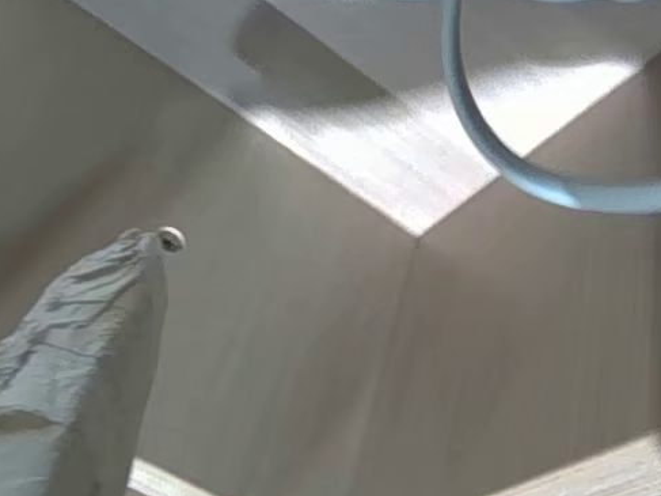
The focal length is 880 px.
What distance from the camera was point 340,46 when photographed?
0.261m

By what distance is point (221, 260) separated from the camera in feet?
0.814

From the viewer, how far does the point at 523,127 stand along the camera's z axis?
0.261 m

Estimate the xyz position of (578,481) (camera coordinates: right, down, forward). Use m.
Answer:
(0.051, 0.048, 0.175)

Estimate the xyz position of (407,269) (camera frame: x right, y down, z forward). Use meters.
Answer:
(0.025, 0.007, 0.280)

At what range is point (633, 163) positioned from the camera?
0.707 ft

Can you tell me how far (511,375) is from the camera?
0.206 meters

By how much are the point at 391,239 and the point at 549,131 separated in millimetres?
60

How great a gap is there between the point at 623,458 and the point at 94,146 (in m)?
0.158

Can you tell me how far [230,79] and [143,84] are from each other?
0.084 ft

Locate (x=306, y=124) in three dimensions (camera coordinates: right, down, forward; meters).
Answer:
(-0.007, -0.038, 0.273)

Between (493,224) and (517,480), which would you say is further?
(493,224)

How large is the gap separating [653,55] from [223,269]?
13.0cm

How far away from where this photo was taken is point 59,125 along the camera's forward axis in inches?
9.46

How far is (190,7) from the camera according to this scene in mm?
256

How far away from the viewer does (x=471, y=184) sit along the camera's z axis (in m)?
0.285

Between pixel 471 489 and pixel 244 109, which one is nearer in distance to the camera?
pixel 471 489

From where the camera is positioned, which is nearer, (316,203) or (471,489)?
(471,489)

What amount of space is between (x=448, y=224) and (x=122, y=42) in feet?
0.361

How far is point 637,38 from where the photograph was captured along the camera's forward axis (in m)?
0.232

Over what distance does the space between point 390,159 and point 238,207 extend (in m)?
0.051
